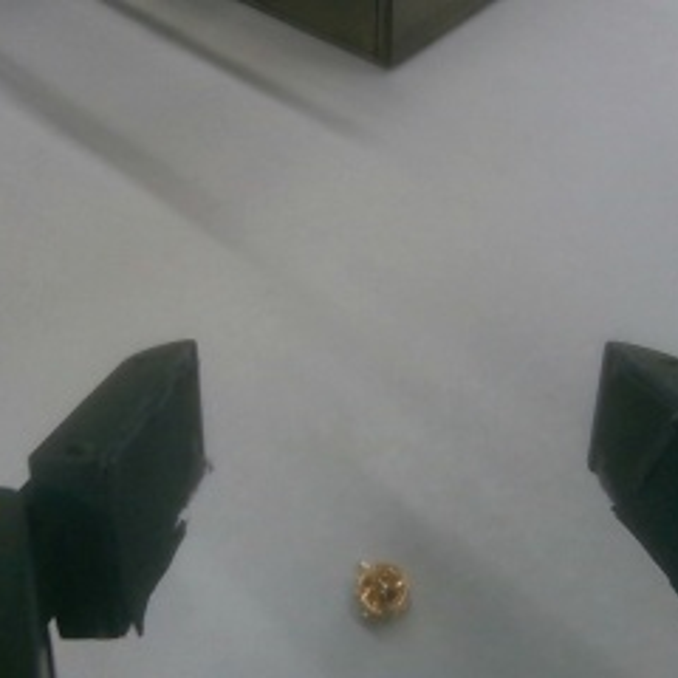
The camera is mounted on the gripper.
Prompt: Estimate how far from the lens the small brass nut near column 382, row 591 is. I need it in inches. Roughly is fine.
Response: 5 inches

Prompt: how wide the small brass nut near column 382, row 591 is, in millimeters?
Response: 12 millimeters

